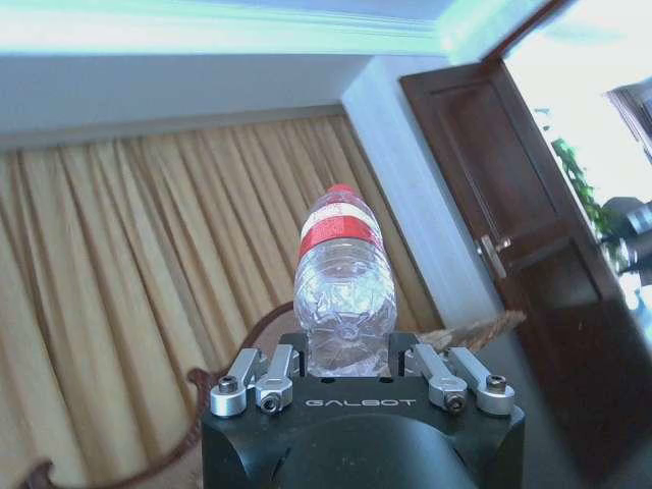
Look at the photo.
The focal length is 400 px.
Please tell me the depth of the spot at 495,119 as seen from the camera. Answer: Close to 242.1 centimetres.
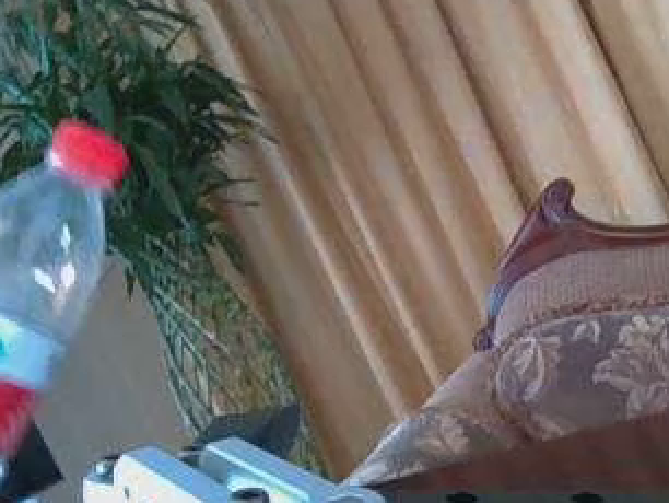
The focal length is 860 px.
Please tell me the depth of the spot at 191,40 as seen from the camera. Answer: Close to 288.5 centimetres.
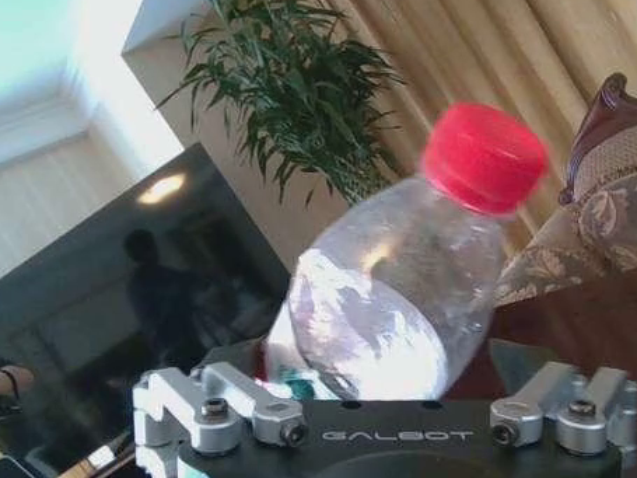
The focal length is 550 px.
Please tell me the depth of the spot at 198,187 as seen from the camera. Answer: Close to 256.0 centimetres.
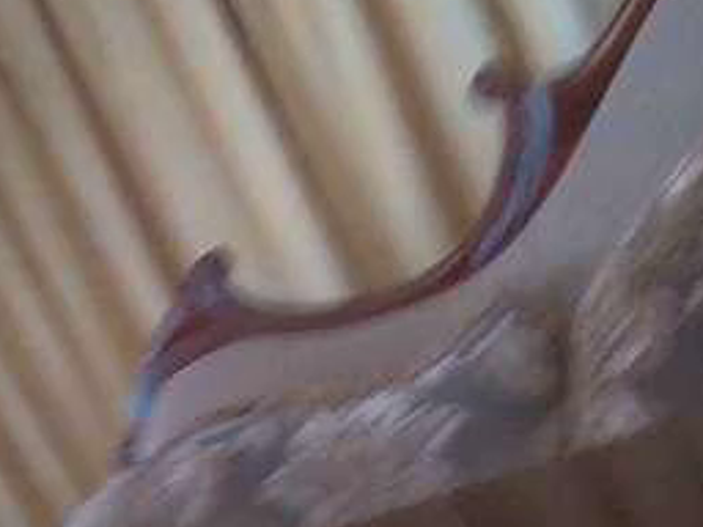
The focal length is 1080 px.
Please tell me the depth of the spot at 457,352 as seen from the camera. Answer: Close to 161.9 centimetres.
